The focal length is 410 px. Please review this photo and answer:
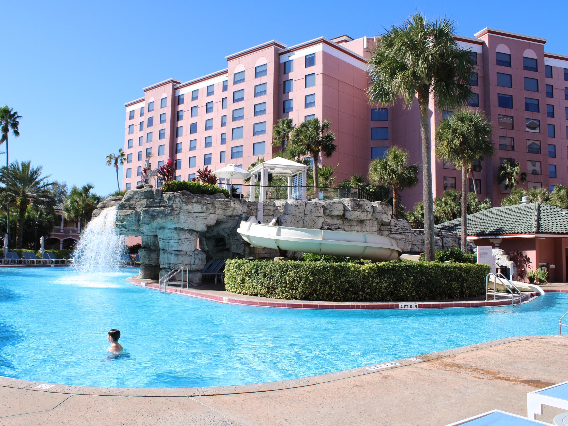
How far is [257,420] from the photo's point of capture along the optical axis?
3.63m

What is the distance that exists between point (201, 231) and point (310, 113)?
869 inches

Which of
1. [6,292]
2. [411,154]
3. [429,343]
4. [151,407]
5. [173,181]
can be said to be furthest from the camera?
[411,154]

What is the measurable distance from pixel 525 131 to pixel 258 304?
133ft

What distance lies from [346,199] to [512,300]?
9.22m

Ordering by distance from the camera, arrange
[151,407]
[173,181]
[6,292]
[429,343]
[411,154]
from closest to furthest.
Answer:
[151,407]
[429,343]
[6,292]
[173,181]
[411,154]

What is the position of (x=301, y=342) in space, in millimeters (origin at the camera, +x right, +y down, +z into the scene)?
(361, 2642, 8418)

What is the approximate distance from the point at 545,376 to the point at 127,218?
1758 centimetres

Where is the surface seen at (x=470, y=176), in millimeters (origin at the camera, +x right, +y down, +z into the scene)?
(18327, -3564, 41129)

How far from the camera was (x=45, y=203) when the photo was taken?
1528 inches

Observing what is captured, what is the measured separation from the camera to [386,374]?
5.22m

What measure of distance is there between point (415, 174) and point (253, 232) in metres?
17.3

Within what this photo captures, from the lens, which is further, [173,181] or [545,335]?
[173,181]

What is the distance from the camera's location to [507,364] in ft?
19.1

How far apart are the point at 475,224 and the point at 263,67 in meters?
27.1

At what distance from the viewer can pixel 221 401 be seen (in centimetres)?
411

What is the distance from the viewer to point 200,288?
18272 mm

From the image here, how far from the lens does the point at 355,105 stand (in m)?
42.4

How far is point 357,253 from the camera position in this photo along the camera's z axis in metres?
16.9

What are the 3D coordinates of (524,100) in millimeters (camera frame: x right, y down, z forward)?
(24579, -11528, 42911)

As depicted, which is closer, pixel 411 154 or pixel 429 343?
pixel 429 343

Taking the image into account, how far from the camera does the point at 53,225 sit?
45556mm
